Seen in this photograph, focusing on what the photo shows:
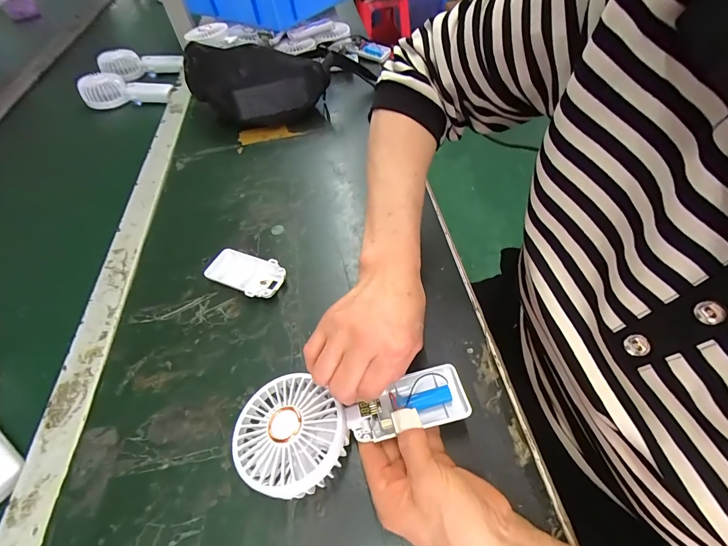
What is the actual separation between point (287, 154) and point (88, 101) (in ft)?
1.754

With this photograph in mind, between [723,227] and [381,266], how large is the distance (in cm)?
19.3

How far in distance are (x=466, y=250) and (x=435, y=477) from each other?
1.396 m

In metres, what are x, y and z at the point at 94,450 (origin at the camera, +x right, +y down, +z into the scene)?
(-0.242, 0.160, 0.307)

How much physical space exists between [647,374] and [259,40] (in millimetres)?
871

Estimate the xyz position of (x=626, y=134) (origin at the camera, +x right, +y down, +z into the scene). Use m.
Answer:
(0.146, -0.077, 0.191)

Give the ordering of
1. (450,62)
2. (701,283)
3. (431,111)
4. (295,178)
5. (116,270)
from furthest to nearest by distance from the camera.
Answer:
(295,178), (116,270), (431,111), (450,62), (701,283)

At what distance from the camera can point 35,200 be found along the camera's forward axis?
1054 millimetres

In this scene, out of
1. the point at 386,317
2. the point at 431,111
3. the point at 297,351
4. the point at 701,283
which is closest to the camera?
the point at 701,283

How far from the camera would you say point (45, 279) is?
3.940 ft

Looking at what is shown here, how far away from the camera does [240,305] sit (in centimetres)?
39.1

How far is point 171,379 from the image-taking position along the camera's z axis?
1.124 feet

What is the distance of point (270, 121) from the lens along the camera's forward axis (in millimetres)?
615

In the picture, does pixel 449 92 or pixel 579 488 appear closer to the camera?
pixel 449 92

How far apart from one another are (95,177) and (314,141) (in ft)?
2.925

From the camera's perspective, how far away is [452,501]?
0.207m

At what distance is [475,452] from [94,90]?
97.5 cm

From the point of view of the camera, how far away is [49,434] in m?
0.314

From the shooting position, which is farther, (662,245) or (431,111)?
(431,111)

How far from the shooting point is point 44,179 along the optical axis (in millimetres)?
1023

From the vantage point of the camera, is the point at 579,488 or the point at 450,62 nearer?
the point at 450,62

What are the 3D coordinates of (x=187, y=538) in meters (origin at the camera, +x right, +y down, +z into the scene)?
(-0.136, 0.204, 0.263)

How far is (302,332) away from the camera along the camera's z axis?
0.365 metres
